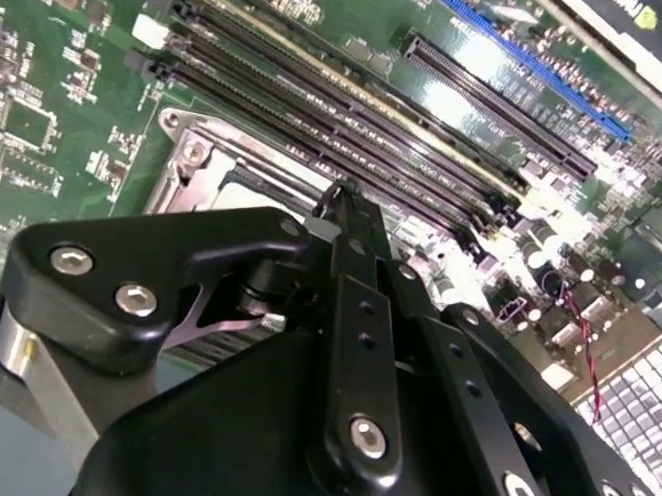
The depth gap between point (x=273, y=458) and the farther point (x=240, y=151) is 11 cm.
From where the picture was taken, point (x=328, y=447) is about 6 cm away.
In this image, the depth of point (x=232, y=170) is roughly 17 cm.
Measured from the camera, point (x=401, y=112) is 17 cm away.
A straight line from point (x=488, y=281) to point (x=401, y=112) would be 10 cm long.
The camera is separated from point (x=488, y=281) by 22 cm.
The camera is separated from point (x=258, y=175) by 18 cm.
